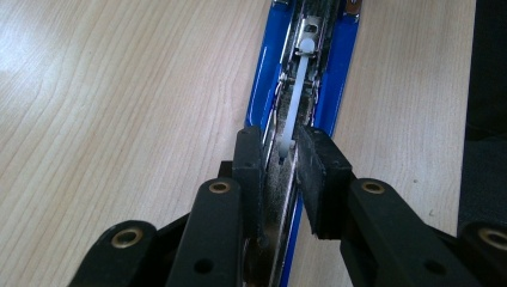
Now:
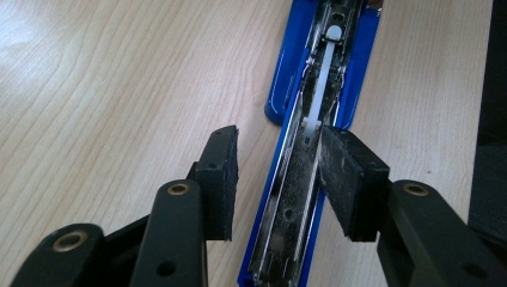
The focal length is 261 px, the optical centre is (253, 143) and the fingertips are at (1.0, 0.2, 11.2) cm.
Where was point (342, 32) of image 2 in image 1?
[316, 44]
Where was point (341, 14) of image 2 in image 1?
[314, 26]
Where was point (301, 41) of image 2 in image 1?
[277, 54]
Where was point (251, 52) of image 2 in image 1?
[230, 67]
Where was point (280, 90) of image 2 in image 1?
[258, 104]
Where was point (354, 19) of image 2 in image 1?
[329, 29]
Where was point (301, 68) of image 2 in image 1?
[275, 85]
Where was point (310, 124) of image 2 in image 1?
[284, 144]
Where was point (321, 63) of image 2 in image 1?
[294, 79]
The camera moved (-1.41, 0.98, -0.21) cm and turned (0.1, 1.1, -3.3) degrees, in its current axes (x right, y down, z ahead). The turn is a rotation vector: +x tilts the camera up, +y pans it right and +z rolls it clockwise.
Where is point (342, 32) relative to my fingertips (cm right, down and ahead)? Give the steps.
Match in image 1: (316, 44)
Lens distortion: small
Corrected for the turn = (316, 44) rotated by (-0.1, -1.1, 3.3) degrees = (316, 49)
Shift in x = 316 − 342 = -26 px
Pixels from centre = 316 − 253 = 63 px
Depth = (focal length × move right − pixels from centre × move ahead) / shift = (261 × (-1.41) − 63 × (-0.21)) / (-26) = (-368.01 − (-13.23)) / (-26) = -354.78 / (-26) = 13.6 cm
Right of the camera = (x − centre x) × depth / focal length = (342 − 253) × 13.6 / 261 = 4.6 cm
Down from the camera = (y − centre y) × depth / focal length = (32 − 143) × 13.6 / 261 = -5.8 cm
From the fingertips = (right, down, depth) − fingertips = (4.6, -5.8, 13.6) − (1.0, 0.2, 11.2) = (3.6, -6.0, 2.4) cm
If I closed now, would that point be between the fingertips? no
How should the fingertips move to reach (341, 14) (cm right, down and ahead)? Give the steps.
Match in image 1: (314, 26)
Lens distortion: small
Corrected for the turn = (314, 26) rotated by (-0.1, -1.1, 3.3) degrees = (315, 31)
Shift in x = 315 − 341 = -26 px
Pixels from centre = 315 − 253 = 62 px
Depth = (focal length × move right − pixels from centre × move ahead) / shift = (261 × (-1.41) − 62 × (-0.21)) / (-26) = (-368.01 − (-13.02)) / (-26) = -354.99 / (-26) = 13.7 cm
Right of the camera = (x − centre x) × depth / focal length = (341 − 253) × 13.7 / 261 = 4.6 cm
Down from the camera = (y − centre y) × depth / focal length = (14 − 143) × 13.7 / 261 = -6.8 cm
From the fingertips = (right, down, depth) − fingertips = (4.6, -6.8, 13.7) − (1.0, 0.2, 11.2) = (3.6, -7.0, 2.5) cm
If I closed now, would that point be between the fingertips? no
